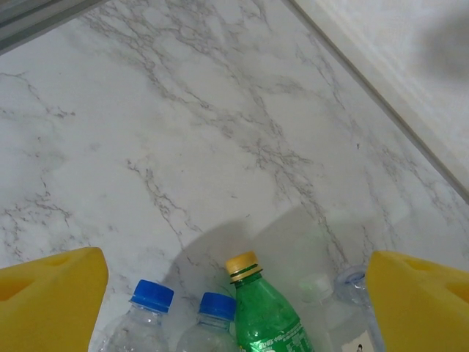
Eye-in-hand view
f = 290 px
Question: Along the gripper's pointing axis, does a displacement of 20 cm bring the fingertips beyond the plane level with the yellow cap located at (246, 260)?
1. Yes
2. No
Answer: 1. Yes

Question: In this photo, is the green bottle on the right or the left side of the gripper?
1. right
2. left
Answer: 1. right

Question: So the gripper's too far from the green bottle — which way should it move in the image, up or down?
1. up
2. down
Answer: 2. down

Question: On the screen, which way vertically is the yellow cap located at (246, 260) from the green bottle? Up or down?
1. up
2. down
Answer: 1. up

